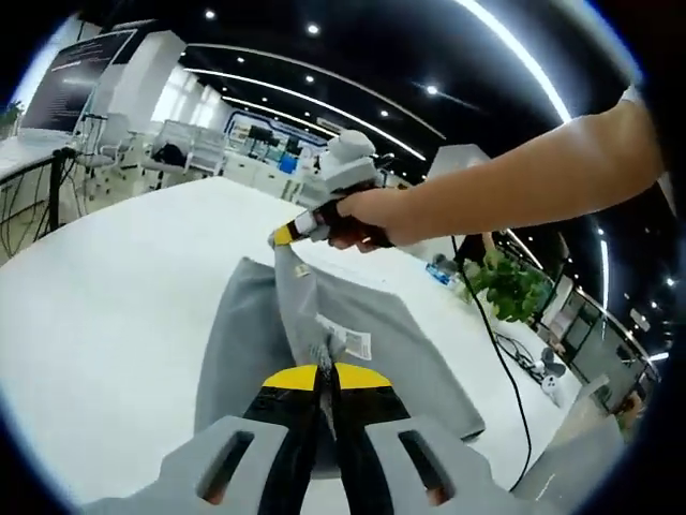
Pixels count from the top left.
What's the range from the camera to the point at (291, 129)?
Approx. 536.7 centimetres
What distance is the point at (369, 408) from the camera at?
Approx. 7.1 centimetres
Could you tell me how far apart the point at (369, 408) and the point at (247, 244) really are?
Approx. 43.0 centimetres
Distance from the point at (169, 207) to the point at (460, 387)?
Approx. 68.9 centimetres
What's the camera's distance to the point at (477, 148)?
Approx. 309.4 centimetres
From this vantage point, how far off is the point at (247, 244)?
Approx. 44.2 centimetres
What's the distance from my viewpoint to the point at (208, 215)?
Approx. 47.5 centimetres
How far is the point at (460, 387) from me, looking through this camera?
Approx. 30.4 centimetres
